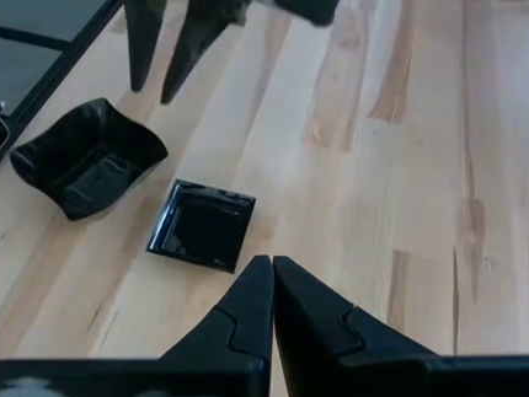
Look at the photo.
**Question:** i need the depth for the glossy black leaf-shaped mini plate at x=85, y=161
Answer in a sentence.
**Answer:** The depth of the glossy black leaf-shaped mini plate at x=85, y=161 is 32.2 centimeters.

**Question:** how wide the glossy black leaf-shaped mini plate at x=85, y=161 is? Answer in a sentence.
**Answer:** The span of the glossy black leaf-shaped mini plate at x=85, y=161 from edge to edge is 8.2 centimeters.

